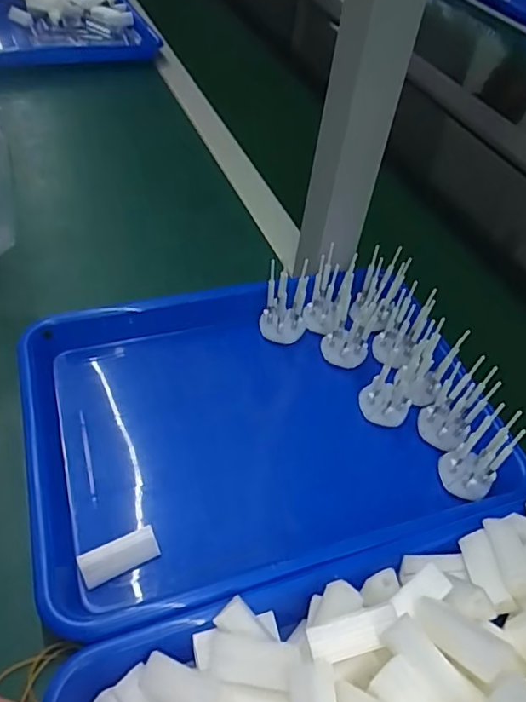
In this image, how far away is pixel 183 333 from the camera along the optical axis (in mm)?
469

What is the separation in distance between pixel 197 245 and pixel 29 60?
0.468 meters

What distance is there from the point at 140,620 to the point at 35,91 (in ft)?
2.449

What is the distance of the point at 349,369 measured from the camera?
46.6 cm

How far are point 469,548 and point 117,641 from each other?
8.24 inches

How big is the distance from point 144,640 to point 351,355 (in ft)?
0.871

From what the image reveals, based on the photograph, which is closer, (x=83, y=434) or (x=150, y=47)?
(x=83, y=434)

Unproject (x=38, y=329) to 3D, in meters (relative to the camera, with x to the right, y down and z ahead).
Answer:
(-0.173, -0.017, 0.433)

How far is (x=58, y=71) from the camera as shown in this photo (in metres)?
0.826

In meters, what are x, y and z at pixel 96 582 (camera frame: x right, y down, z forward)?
(-0.097, 0.135, 0.323)

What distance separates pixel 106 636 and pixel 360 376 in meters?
0.274

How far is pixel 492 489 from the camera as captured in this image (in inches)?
15.12

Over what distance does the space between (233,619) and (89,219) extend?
459 millimetres

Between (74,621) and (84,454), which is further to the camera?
(84,454)

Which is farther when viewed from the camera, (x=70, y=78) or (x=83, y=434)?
(x=70, y=78)

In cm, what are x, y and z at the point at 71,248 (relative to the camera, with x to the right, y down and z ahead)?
(-19.5, -10.5, 57.2)

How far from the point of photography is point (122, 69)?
88.3cm

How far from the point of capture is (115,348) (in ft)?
1.494

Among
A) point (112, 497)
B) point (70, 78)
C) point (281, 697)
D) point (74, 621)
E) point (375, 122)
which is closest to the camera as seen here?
point (281, 697)

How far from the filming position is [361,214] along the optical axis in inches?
18.64

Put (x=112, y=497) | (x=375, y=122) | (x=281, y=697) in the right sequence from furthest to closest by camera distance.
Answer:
1. (x=375, y=122)
2. (x=112, y=497)
3. (x=281, y=697)

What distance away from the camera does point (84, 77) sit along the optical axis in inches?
33.85

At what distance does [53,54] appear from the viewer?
861 mm
